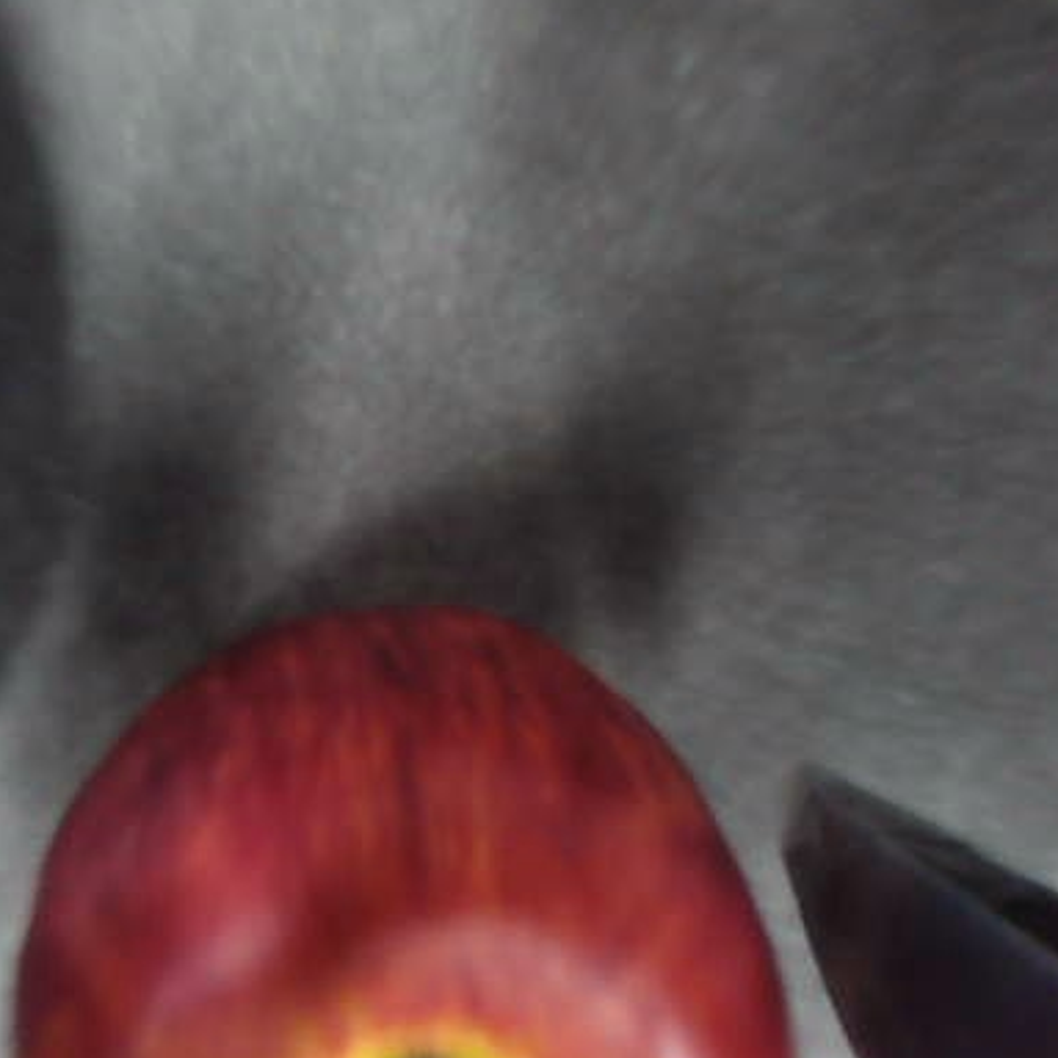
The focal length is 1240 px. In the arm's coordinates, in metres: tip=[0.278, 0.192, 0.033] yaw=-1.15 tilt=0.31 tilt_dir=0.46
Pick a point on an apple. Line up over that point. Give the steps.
Apple: at (410, 921)
Spot straight below the gripper: (360, 797)
Error right in the image: about 0.003 m
Error up in the image: about 0.003 m
Image right, in the arm's axes = (cos(yaw), sin(yaw)) = (cos(-1.15), sin(-1.15)) = (0.408, -0.913)
Image up, in the arm's axes = (-sin(yaw), cos(yaw)) = (0.913, 0.408)
Move = error right * image right + error up * image up = 0.003 * (0.408, -0.913) + 0.003 * (0.913, 0.408) = (0.004, -0.002) m
Target = tip + move = (0.278, 0.192) + (0.004, -0.002) = (0.282, 0.190) m
Distance to move = sqrt(0.004^2 + (-0.002)^2) = 0.004 m
Lined up to begin with (within 0.02 m)? 0.004 < 0.02, so yes
